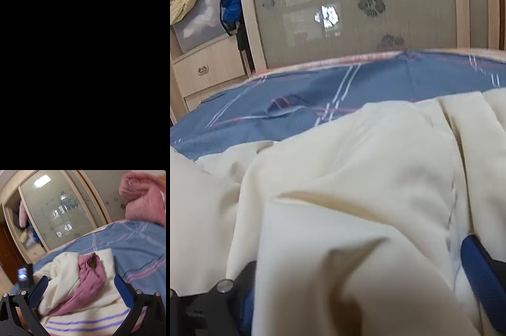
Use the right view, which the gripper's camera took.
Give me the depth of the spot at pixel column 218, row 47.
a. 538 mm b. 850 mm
b. 850 mm
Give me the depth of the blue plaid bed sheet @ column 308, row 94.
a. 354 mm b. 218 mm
a. 354 mm
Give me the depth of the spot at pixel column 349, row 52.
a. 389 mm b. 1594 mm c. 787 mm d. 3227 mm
c. 787 mm
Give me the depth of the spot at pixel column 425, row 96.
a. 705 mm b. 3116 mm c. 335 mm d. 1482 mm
c. 335 mm
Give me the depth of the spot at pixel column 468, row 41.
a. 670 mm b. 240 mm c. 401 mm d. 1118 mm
a. 670 mm
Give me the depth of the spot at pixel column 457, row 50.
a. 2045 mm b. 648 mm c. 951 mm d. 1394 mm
b. 648 mm
